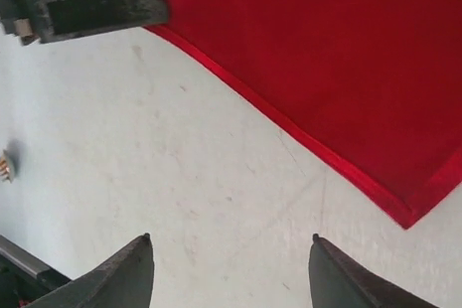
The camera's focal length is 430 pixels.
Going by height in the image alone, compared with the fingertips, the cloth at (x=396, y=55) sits higher.
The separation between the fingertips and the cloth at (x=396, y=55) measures 14 centimetres.
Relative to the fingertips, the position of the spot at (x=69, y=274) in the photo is lower.
